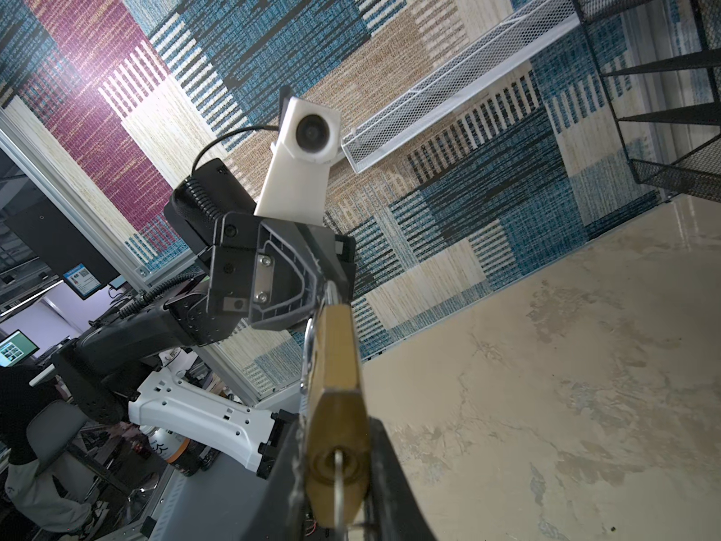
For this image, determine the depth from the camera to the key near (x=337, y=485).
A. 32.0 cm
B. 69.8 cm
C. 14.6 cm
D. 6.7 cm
D
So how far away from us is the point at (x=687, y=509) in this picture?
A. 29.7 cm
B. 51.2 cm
A
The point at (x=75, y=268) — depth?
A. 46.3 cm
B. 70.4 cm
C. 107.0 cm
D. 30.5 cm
B
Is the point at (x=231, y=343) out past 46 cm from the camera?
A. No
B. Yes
B
